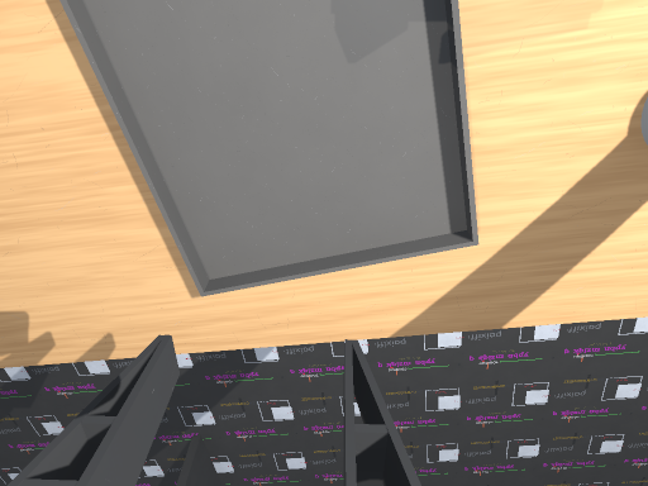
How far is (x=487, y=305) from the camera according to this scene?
445mm

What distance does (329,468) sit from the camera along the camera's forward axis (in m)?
1.635

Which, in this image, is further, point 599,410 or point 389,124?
point 599,410

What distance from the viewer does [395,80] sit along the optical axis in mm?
337

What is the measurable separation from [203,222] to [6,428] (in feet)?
5.585

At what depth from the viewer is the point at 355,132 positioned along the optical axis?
358mm

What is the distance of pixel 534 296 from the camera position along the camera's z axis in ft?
1.437

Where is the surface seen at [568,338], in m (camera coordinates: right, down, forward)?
(0.716, 0.279, 1.283)

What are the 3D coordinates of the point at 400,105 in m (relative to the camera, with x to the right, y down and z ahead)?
(0.060, -0.108, 0.346)

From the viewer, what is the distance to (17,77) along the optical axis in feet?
1.142

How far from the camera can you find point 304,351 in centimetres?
134.2

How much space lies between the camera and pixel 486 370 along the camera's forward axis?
1.357m

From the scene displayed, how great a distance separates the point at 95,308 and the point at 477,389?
125.3 centimetres

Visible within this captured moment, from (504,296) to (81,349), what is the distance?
1.515 ft

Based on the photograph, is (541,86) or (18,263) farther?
(18,263)

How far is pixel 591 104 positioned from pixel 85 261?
0.472m

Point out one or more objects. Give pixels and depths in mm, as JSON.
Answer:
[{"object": "tray", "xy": [291, 128], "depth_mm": 358}]

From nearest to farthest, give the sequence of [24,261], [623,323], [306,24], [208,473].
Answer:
[306,24] → [24,261] → [623,323] → [208,473]
